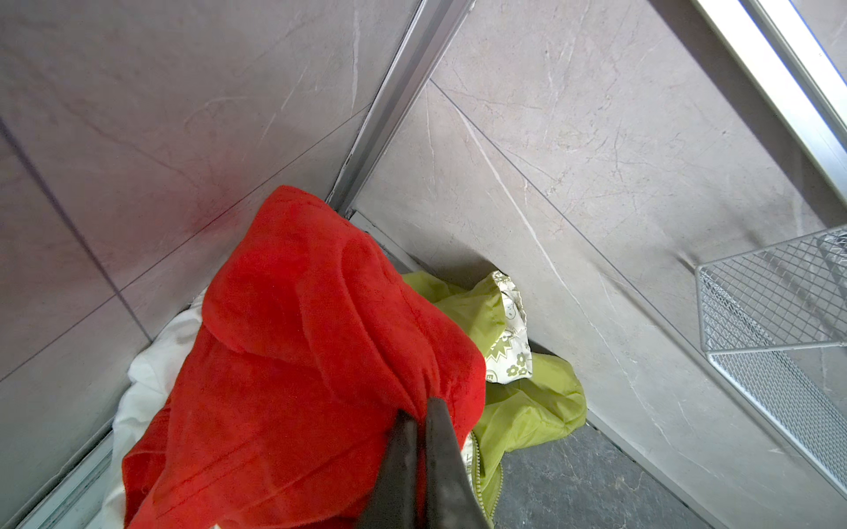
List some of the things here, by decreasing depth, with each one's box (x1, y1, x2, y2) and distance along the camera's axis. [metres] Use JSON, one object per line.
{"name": "green jacket", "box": [404, 272, 587, 524], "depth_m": 0.431}
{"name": "white cloth", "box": [101, 290, 206, 529], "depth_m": 0.238}

